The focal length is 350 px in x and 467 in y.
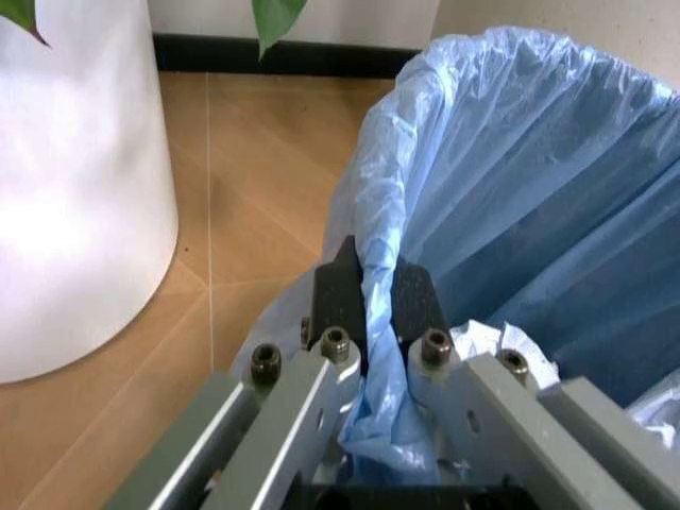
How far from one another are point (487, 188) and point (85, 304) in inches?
16.78

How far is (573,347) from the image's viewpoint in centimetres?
23.1

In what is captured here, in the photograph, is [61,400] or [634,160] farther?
[61,400]

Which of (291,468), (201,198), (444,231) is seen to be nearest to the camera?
(291,468)

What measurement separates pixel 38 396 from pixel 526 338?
0.520m

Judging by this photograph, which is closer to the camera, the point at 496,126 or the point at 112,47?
the point at 496,126

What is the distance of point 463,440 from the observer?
83mm

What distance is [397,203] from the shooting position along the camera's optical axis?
113 mm

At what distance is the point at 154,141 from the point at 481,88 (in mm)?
381

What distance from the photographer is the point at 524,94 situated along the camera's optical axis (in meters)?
0.163

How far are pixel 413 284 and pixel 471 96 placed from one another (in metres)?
0.081

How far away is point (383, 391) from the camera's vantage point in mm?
90

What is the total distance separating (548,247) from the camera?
8.46 inches

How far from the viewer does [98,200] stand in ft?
1.119

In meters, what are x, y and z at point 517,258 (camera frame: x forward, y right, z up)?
(0.222, 0.117, -0.001)

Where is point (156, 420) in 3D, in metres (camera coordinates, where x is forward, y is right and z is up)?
(0.416, -0.221, -0.150)

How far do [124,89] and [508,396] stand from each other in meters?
0.381

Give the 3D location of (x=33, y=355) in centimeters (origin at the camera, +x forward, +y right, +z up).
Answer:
(38.7, -34.6, -8.4)

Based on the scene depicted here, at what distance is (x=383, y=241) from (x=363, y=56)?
0.825m

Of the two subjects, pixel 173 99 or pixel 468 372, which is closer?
pixel 468 372

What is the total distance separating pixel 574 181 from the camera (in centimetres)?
18.8

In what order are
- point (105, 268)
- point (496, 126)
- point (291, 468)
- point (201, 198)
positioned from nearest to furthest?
1. point (291, 468)
2. point (496, 126)
3. point (105, 268)
4. point (201, 198)

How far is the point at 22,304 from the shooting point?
0.342 m
